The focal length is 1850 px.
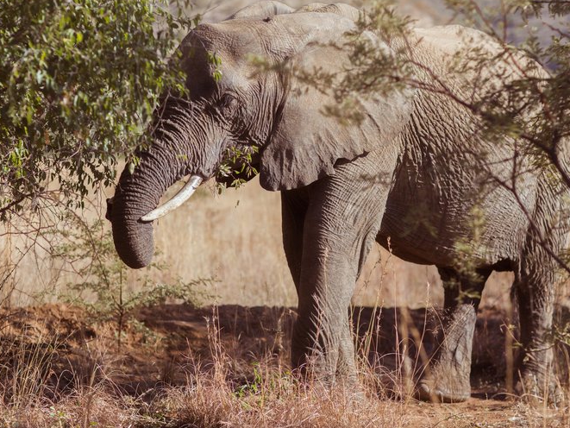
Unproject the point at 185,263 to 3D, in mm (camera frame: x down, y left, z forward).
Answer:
(637, 1274, 23694)

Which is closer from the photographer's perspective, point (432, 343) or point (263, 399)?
point (263, 399)

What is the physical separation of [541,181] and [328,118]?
3050mm

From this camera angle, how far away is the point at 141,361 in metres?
16.8

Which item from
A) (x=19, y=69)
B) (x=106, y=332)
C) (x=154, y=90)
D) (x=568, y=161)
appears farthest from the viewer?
(x=106, y=332)

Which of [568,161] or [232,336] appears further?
[232,336]

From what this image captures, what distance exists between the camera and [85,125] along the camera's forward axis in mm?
10722

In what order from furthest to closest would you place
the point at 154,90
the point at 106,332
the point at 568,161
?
the point at 106,332, the point at 568,161, the point at 154,90

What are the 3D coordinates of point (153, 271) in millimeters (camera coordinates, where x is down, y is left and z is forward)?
(723, 1663, 23252)

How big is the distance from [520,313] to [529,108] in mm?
6710

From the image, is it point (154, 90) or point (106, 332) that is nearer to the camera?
point (154, 90)

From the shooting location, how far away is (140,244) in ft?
41.4

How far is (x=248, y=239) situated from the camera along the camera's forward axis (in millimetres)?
29216

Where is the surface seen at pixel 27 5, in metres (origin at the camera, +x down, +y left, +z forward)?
(-1.08, 1.34, 9.56)

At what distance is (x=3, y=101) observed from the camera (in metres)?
11.3

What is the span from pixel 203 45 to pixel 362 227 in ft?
6.54

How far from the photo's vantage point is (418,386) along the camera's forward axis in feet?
53.7

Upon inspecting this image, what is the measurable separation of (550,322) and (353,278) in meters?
3.22

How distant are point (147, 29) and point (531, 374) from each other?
21.4ft

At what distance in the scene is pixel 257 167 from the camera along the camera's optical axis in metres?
15.1

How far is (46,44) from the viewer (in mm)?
9649

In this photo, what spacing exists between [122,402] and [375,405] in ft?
7.55

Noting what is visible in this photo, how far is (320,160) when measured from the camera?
13.6 metres
